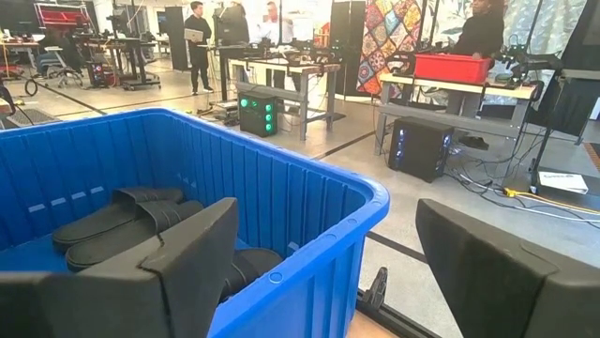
the point at (25, 231) distance from viewpoint (feet) = 1.7
the point at (408, 94) depth value (feet) = 9.6
depth at the point at (457, 73) (feet) = 8.2
distance camera to the point at (191, 103) (feet) = 15.6
nearer to lens (the point at (276, 249) / the point at (126, 38)) = point at (276, 249)
the point at (430, 54) depth from viewpoint (feet) = 8.6
